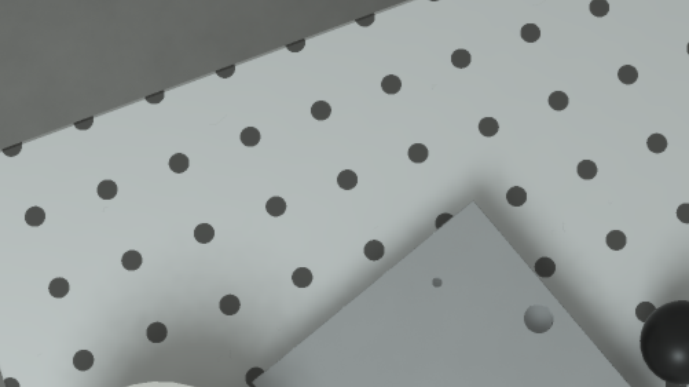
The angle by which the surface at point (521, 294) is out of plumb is 90°.
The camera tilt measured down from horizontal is 80°.
